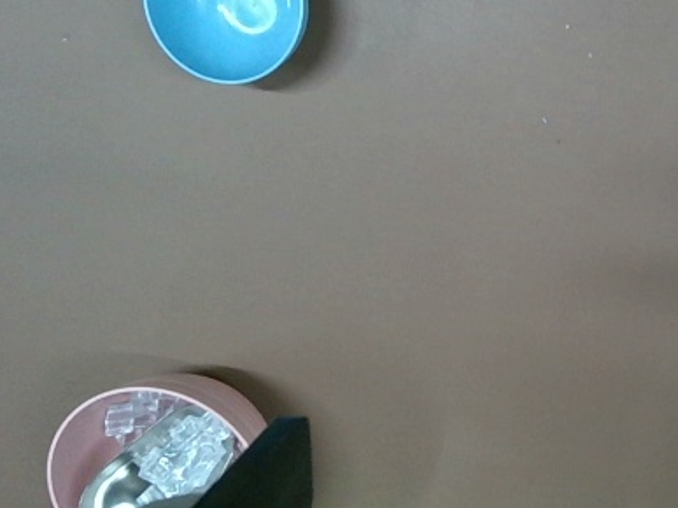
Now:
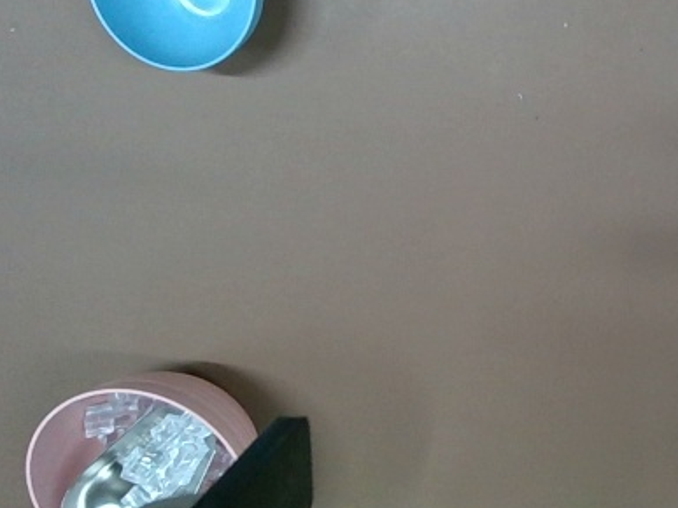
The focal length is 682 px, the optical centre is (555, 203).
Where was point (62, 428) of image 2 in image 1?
[83, 427]
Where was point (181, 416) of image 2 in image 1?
[201, 417]
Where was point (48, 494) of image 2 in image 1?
[66, 493]
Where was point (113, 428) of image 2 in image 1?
[131, 428]
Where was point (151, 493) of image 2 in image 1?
[166, 493]
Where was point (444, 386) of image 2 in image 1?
[457, 398]
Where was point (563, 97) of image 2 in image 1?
[584, 123]
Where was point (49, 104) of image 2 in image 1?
[94, 111]
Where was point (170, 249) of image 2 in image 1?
[199, 255]
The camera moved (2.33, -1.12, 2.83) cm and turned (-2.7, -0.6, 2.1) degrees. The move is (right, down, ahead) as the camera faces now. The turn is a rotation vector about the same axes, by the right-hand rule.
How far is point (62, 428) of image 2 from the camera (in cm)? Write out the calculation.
Match in image 1: (83, 427)
Lens distortion: small
Corrected for the turn = (83, 427) rotated by (2.7, 0.6, -2.1) degrees = (108, 407)
Parallax in x = 108 - 62 = 46 px
Pixels from centre = 108 - 555 = -447 px
Depth = (focal length * move right - pixels from centre * move ahead) / parallax = (682 * 2.33 - (-447) * 2.83) / 46 = (1589.06 - (-1265.01)) / 46 = 2854.07 / 46 = 62.0 cm
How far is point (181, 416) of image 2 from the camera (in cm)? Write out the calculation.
Match in image 1: (201, 417)
Lens distortion: small
Corrected for the turn = (201, 417) rotated by (2.7, 0.6, -2.1) degrees = (222, 394)
Parallax in x = 222 - 181 = 41 px
Pixels from centre = 222 - 555 = -333 px
Depth = (focal length * move right - pixels from centre * move ahead) / parallax = (682 * 2.33 - (-333) * 2.83) / 41 = (1589.06 - (-942.39)) / 41 = 2531.45 / 41 = 61.7 cm
